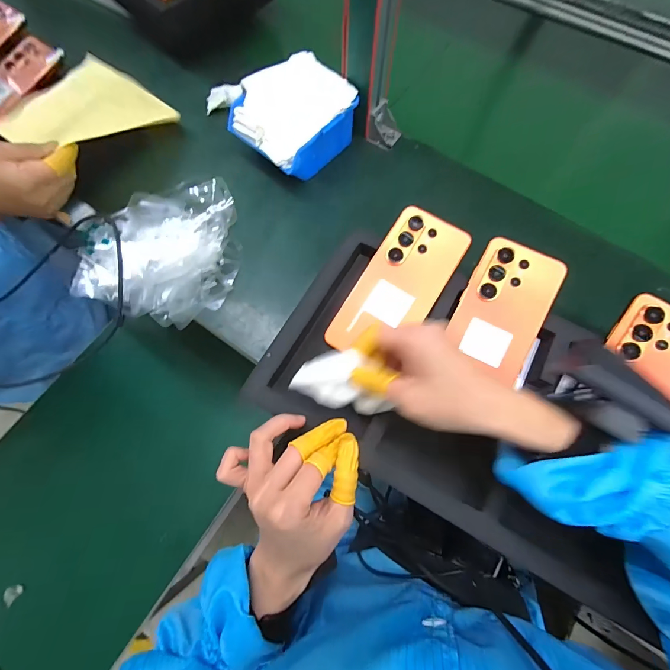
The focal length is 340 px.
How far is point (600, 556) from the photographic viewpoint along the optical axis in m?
0.29

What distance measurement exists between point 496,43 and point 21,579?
167.6 cm

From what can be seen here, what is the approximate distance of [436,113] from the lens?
1.24 m

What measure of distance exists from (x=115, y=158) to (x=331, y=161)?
0.29 m

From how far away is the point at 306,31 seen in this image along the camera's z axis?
62.6cm

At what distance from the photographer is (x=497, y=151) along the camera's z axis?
1234 mm

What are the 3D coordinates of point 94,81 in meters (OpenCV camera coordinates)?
(-0.339, -0.358, 0.480)

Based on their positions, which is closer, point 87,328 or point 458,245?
point 458,245

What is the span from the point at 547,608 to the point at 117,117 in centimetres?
93.3

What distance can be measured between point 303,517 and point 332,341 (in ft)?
0.54

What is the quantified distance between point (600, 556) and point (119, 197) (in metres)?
0.65

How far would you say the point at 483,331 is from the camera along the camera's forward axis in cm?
33.4

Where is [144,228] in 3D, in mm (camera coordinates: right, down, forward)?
(-243, -136, 433)

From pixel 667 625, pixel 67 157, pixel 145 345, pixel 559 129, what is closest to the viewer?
pixel 667 625

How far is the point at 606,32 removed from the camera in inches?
23.06

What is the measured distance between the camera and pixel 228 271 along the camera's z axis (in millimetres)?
422

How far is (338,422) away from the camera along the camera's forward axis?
29.0cm

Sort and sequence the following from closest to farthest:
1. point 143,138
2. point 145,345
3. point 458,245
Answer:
point 458,245
point 143,138
point 145,345

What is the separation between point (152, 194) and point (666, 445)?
1.912ft

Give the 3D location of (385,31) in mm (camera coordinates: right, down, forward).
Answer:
(56, -337, 378)

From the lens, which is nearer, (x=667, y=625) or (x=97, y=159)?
(x=667, y=625)

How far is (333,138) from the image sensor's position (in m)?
0.45

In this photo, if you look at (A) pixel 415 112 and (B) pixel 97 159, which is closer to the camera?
(B) pixel 97 159
